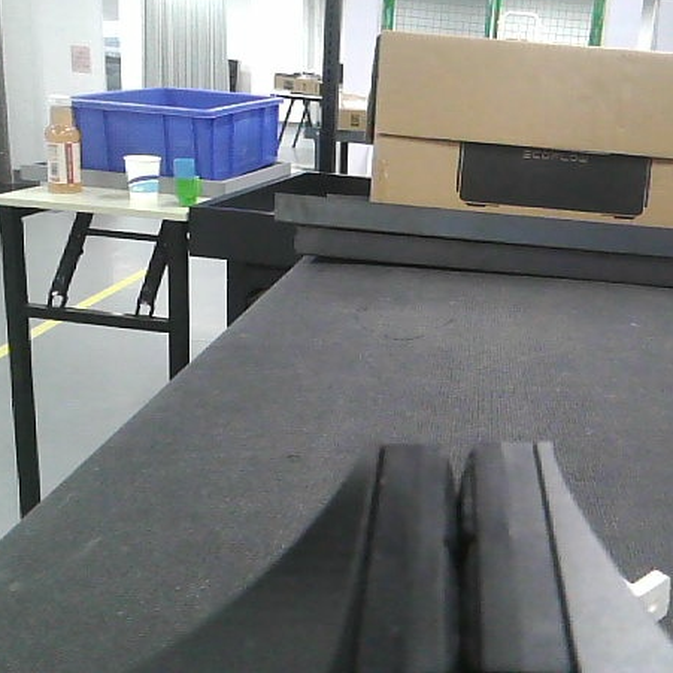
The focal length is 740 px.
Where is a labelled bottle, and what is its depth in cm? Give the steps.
Location: (64, 179)
Endpoints: (61, 95), (64, 192)
Apparent size = sqrt((64 - 61)^2 + (192 - 95)^2) = 97 px
Real size: about 18.9 cm
Distance = focal length * real size / apparent size = 740 * 18.9 / 97 = 144.2 cm
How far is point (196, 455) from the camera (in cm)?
47.9
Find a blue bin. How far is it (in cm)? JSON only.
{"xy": [224, 129], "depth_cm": 159.1}
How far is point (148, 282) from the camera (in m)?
1.537
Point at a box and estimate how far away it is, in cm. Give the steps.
Location: (499, 127)
Endpoints: (550, 216), (564, 46)
Apparent size = sqrt((564 - 550)^2 + (216 - 46)^2) = 171 px
Real size: about 21.6 cm
Distance = focal length * real size / apparent size = 740 * 21.6 / 171 = 93.5 cm
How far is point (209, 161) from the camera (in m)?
1.553
